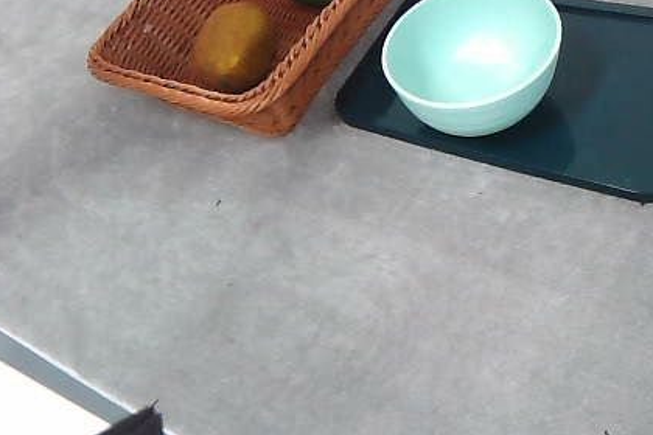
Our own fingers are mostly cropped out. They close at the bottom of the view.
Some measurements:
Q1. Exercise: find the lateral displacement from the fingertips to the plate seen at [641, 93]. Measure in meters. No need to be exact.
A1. I'd say 0.15 meters right.

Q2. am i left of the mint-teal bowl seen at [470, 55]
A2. Yes

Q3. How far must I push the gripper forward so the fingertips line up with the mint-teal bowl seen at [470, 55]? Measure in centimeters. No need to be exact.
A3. Around 43 centimeters forward.

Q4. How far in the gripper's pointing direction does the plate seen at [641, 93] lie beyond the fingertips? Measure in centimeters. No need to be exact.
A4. The plate seen at [641, 93] is 38 centimeters ahead.

